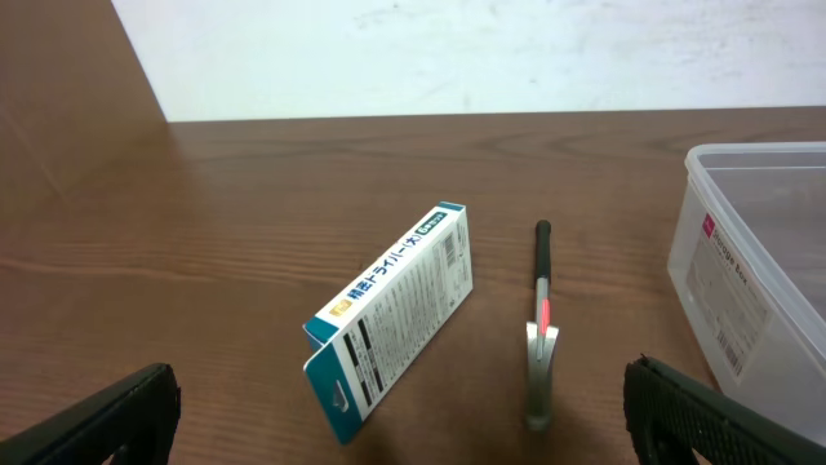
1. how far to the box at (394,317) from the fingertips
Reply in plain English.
I'd put it at 0.152 metres.
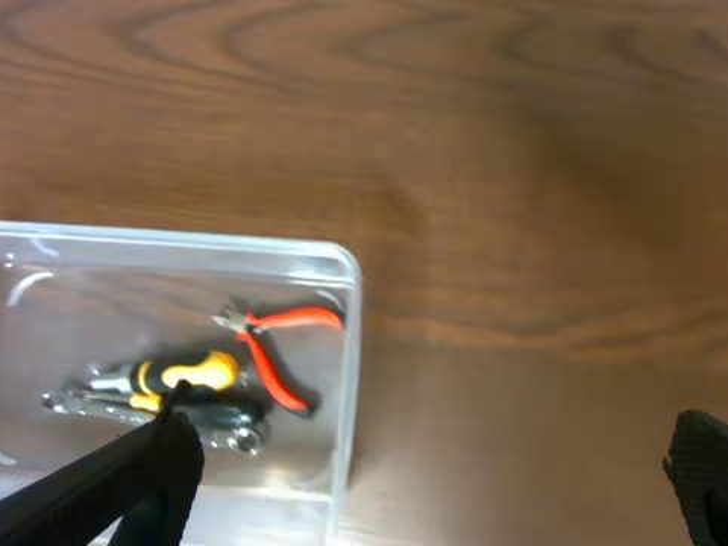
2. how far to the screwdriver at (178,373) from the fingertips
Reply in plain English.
I'd put it at 0.319 metres.
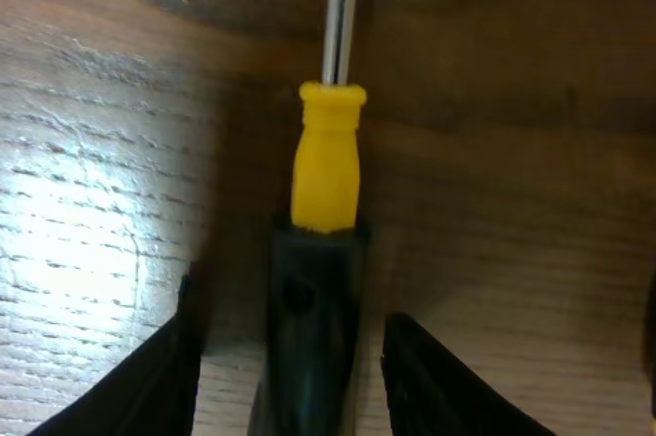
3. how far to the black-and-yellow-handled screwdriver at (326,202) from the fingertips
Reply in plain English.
I'd put it at 0.038 metres.
